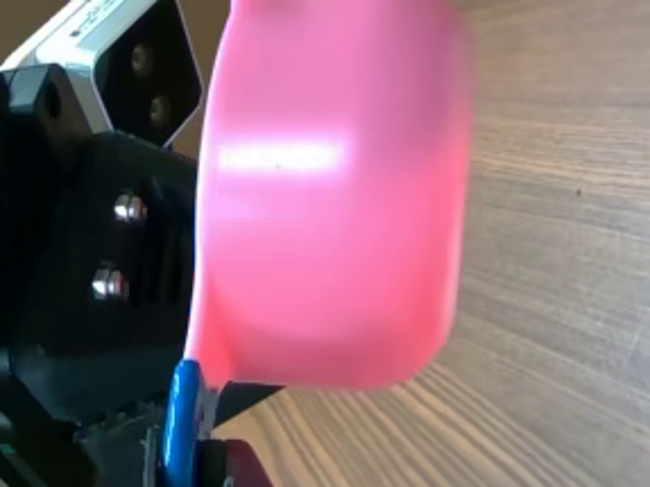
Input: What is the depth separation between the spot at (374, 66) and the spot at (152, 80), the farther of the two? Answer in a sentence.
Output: My estimate is 3.8 in.
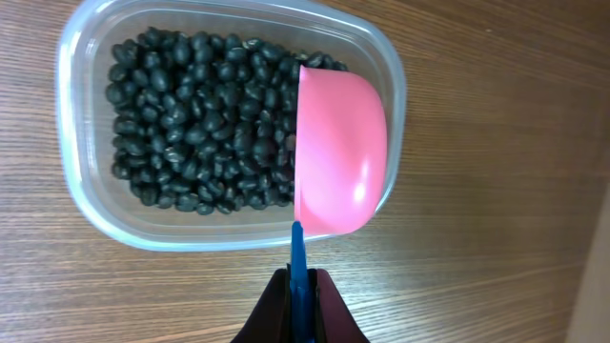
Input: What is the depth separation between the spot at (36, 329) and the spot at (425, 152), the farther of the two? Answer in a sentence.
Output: My estimate is 3.4 in.
